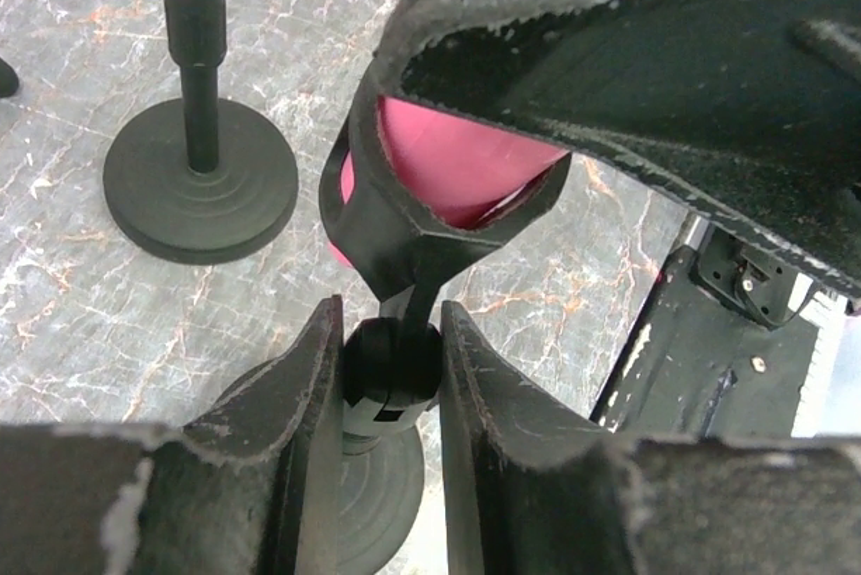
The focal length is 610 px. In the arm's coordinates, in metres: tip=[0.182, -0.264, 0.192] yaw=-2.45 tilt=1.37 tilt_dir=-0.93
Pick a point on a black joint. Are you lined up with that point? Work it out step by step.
Black joint: pixel (194, 6)
Where the gripper would land if lowered straight down: (396, 315)
Gap right in the picture ≈ -0.070 m
Gap up in the picture ≈ 0.138 m
Picture right, in the arm's axes = (cos(yaw), sin(yaw)) = (cos(-2.45), sin(-2.45)) = (-0.770, -0.638)
Picture up, in the arm's axes = (-sin(yaw), cos(yaw)) = (0.638, -0.770)
Move = gap right × picture right + gap up × picture up = -0.070 × (-0.770, -0.638) + 0.138 × (0.638, -0.770) = (0.142, -0.062) m
New position = tip + move = (0.182, -0.264) + (0.142, -0.062) = (0.324, -0.326) m
Distance to move = √(0.142² + (-0.062)²) = 0.155 m
Lined up (within 0.02 m)? 0.155 ≥ 0.02, so no
